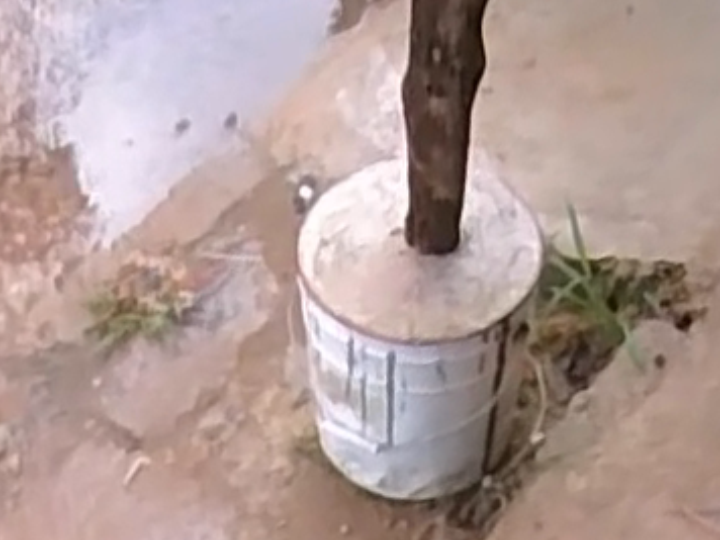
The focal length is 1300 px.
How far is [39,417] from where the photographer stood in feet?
6.43

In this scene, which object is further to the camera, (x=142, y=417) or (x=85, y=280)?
(x=85, y=280)

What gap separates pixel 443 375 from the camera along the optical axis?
1535 mm

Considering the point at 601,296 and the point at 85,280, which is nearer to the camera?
the point at 601,296

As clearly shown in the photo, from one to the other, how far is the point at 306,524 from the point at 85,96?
3.471 ft

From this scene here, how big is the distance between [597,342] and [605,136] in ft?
1.04

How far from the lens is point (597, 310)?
1.85 metres

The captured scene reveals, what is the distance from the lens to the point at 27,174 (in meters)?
2.31

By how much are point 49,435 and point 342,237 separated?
0.65 meters

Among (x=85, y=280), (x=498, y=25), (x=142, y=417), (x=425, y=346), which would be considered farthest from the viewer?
(x=498, y=25)

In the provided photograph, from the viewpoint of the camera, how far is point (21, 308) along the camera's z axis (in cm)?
213.0

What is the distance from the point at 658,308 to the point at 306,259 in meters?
0.55

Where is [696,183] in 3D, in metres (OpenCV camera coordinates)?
(0.498, -0.129, 1.903)

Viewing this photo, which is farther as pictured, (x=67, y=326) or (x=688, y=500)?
(x=67, y=326)

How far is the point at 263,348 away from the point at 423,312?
0.54m

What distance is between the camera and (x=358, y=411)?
5.393 ft

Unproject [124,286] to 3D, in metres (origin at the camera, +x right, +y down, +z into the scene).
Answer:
(-0.376, 0.026, 2.095)

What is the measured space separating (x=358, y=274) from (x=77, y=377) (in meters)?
0.65

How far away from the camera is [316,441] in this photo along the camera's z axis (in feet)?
6.06

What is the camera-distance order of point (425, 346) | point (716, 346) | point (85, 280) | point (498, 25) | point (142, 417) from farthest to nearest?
point (498, 25) → point (85, 280) → point (142, 417) → point (716, 346) → point (425, 346)

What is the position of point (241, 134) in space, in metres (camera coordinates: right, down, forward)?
(-0.204, -0.235, 2.268)

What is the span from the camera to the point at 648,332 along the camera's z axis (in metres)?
1.75

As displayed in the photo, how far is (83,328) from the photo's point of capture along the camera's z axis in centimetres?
205.7
